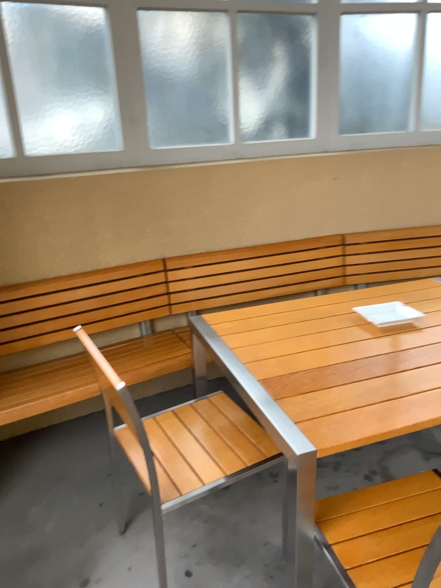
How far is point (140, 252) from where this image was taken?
254 cm

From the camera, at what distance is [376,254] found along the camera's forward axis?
2918 mm

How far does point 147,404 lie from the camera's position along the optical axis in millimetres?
2598

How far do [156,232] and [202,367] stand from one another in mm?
901

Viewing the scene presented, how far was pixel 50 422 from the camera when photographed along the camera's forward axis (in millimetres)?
2311

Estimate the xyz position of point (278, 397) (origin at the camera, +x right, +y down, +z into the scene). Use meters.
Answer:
(0.16, 0.30, 1.31)

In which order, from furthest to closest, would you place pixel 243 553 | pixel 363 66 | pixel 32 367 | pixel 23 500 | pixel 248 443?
pixel 363 66
pixel 32 367
pixel 23 500
pixel 243 553
pixel 248 443

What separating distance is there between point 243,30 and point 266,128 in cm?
52

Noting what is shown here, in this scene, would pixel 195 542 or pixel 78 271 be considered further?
pixel 78 271

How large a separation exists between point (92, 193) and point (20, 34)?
74 cm

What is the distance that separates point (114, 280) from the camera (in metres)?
2.43

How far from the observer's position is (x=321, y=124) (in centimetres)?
283

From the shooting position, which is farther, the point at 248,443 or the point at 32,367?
the point at 32,367

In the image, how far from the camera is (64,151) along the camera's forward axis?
93.4 inches

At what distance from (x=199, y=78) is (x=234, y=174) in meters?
0.53

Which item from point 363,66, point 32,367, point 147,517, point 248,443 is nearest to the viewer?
point 248,443

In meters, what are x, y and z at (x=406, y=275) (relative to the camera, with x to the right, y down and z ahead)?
(1.13, -0.07, 2.94)

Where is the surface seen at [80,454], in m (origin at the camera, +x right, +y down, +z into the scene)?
(-0.65, 0.78, 2.27)

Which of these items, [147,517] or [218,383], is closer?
[147,517]

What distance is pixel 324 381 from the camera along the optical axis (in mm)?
1391

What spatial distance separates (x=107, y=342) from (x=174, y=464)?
1064mm

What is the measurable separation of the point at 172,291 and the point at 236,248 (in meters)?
0.45

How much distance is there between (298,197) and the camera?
9.12 ft
